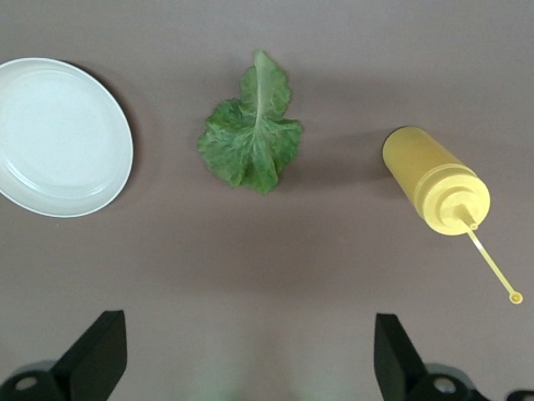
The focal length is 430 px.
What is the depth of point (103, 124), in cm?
52.0
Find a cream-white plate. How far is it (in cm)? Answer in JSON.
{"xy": [47, 132], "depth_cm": 52.4}
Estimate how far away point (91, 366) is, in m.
0.12
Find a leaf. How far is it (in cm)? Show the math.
Location: (247, 145)
Edge pixels: (222, 178), (288, 87)
Span in pixels = sqrt((288 - 222)^2 + (178 - 87)^2) = 112 px
True span: about 14.2 cm
Distance from the camera = focal length * true span / span in pixels = 430 * 14.2 / 112 = 54.5 cm
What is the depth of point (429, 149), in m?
0.44
